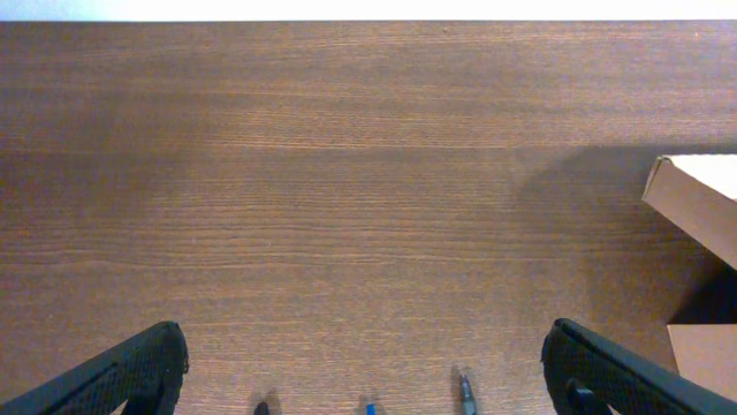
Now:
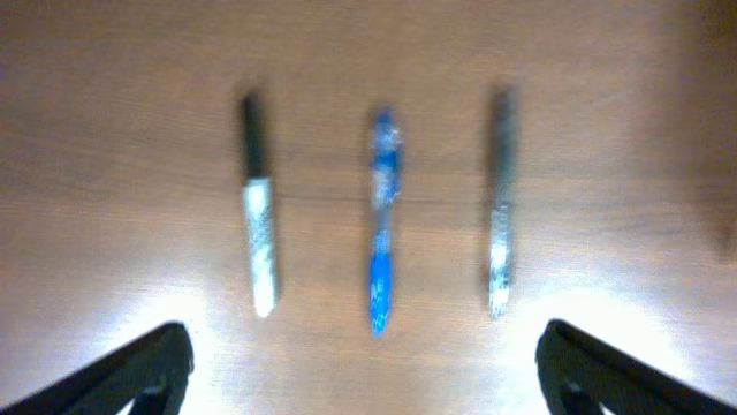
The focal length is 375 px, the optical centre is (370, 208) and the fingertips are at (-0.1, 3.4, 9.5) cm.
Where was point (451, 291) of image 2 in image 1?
out of view
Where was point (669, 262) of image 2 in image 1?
out of view
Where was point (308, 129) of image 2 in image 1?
out of view
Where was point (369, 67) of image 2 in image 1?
[354, 372]
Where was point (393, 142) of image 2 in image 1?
out of view
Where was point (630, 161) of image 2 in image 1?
out of view
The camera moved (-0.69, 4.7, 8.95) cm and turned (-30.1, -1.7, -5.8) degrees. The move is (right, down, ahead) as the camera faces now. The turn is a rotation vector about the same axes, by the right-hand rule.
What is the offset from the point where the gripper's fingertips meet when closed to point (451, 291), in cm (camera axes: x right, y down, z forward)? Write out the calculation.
Match in image 1: out of view, so can't triangulate
Depth by eye ≈ 24.8 cm
Right of the camera = (x − centre x) × depth / focal length = (451 − 370) × 24.8 / 375 = 5.4 cm
Down from the camera = (y − centre y) × depth / focal length = (291 − 208) × 24.8 / 375 = 5.5 cm
Offset = (right, down, depth) − fingertips = (5.4, 5.5, 24.8) − (-0.1, 3.4, 9.5) = (5.5, 2.1, 15.3) cm
Between the fingers? no
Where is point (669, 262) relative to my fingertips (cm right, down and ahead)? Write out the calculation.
Match in image 1: out of view, so can't triangulate
Depth by eye ≈ 24.4 cm
Right of the camera ≈ 19.8 cm
Down from the camera ≈ 3.6 cm
Offset = (right, down, depth) − fingertips = (19.8, 3.6, 24.4) − (-0.1, 3.4, 9.5) = (19.9, 0.2, 14.9) cm
Between the fingers? no
